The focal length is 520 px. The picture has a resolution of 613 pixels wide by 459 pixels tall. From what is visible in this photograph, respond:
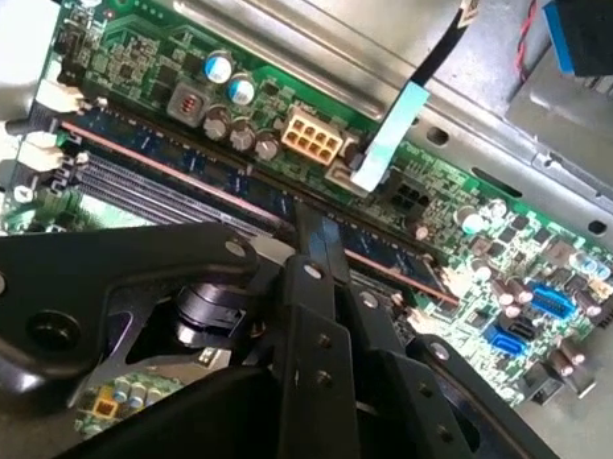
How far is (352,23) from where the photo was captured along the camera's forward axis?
0.596 ft

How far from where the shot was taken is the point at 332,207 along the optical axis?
188 mm

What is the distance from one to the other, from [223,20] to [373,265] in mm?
93

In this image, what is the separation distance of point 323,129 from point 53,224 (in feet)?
0.341

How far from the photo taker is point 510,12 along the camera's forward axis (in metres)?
0.185

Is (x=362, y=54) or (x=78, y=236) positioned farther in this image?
(x=362, y=54)

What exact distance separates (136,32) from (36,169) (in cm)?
5.3

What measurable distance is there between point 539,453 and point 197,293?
7.1 cm

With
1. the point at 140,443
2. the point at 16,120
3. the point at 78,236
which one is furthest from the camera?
the point at 16,120

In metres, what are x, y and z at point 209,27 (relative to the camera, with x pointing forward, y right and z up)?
(0.167, -0.031, 0.064)

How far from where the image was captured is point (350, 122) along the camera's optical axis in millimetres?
182

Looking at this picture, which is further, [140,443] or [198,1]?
[198,1]

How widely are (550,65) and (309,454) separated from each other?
0.547ft

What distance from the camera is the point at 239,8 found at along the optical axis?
0.173m

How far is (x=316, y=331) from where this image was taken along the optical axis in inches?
3.70

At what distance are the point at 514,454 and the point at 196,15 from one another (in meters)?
0.150

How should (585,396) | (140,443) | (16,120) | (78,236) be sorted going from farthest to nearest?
(585,396), (16,120), (78,236), (140,443)

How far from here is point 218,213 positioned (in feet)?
0.567

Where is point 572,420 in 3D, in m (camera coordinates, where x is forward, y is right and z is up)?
(0.229, 0.117, -0.084)

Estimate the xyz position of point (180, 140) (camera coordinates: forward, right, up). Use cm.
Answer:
(16.8, -4.1, 2.9)

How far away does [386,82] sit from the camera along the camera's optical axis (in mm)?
189

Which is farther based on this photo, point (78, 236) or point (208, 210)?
point (208, 210)

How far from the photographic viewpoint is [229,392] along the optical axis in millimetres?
80
